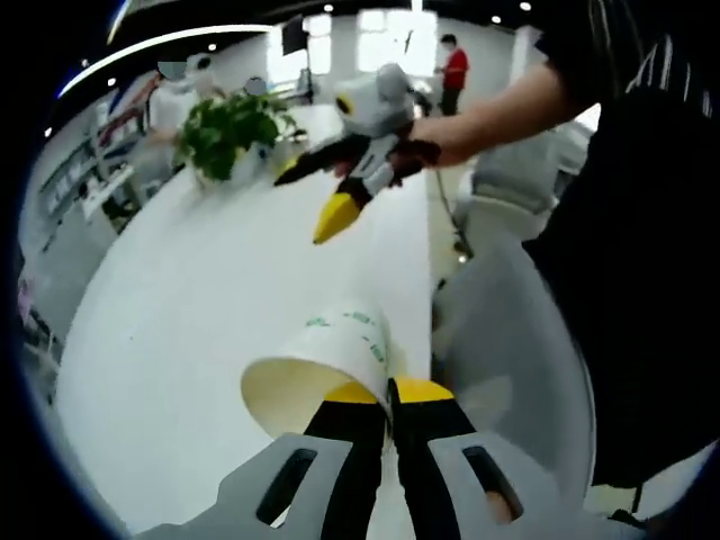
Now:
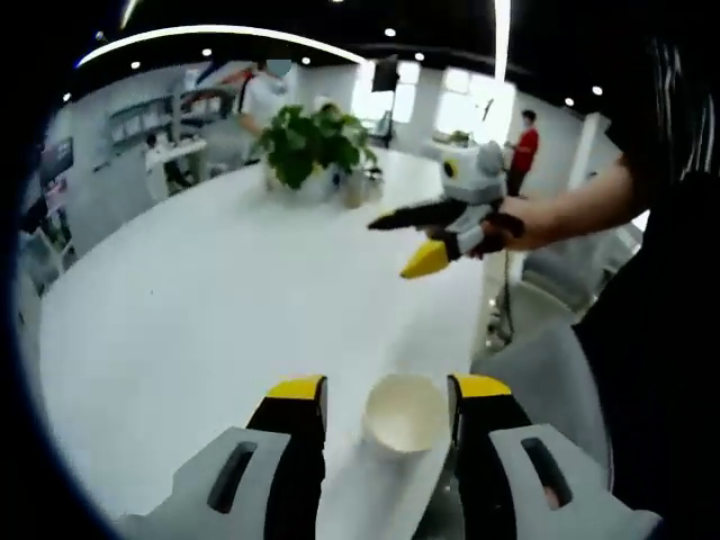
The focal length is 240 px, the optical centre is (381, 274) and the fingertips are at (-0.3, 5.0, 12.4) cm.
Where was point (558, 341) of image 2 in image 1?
[509, 262]
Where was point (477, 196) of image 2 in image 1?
[380, 127]
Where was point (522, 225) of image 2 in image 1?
[437, 147]
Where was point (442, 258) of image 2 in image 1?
[352, 209]
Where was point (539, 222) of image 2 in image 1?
[456, 138]
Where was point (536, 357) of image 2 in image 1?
[491, 276]
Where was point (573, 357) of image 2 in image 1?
[526, 278]
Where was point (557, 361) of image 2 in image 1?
[512, 282]
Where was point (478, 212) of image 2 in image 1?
[384, 145]
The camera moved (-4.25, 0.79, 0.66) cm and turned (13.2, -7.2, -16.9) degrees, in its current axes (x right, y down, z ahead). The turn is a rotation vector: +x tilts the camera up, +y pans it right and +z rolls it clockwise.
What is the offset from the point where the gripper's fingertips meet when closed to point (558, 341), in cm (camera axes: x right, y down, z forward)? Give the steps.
Same point in image 1: (509, 262)
Lens distortion: too large to triangulate
Estimated depth ≈ 22.3 cm
Right of the camera ≈ 21.4 cm
Down from the camera ≈ 8.1 cm
Offset = (right, down, depth) - fingertips = (21.4, 8.1, 22.3) - (-0.3, 5.0, 12.4) = (21.7, 3.1, 9.9) cm
Between the fingers? no
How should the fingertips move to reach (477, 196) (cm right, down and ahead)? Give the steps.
Same point in image 1: (380, 127)
Lens distortion: too large to triangulate
Estimated depth ≈ 25.5 cm
Right of the camera ≈ 11.3 cm
Down from the camera ≈ -9.2 cm
Offset = (right, down, depth) - fingertips = (11.3, -9.2, 25.5) - (-0.3, 5.0, 12.4) = (11.6, -14.2, 13.1) cm
Between the fingers? no
